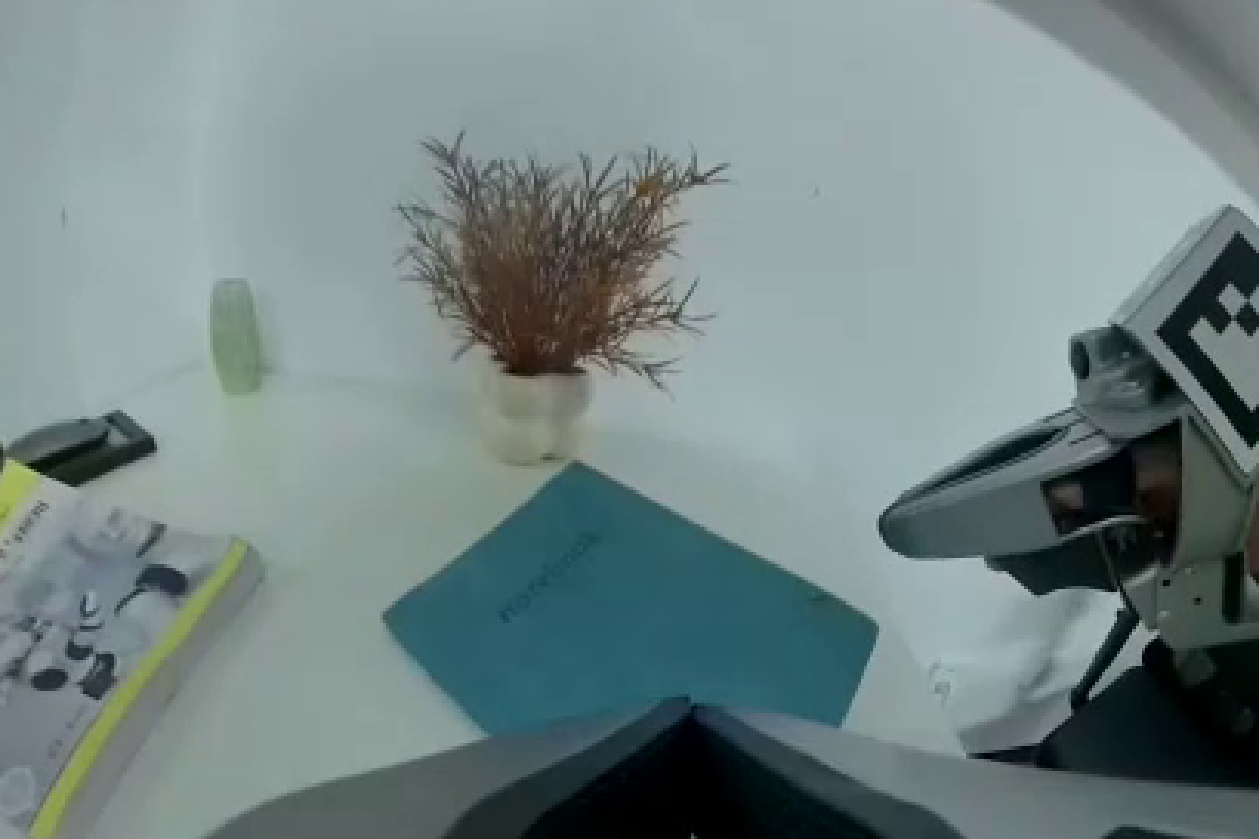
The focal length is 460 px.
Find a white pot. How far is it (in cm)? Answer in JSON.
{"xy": [532, 417], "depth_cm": 38.0}
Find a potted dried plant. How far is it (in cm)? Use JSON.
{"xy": [541, 266], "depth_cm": 33.9}
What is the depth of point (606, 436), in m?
0.50
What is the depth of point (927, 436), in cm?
55.4
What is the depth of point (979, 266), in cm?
46.5
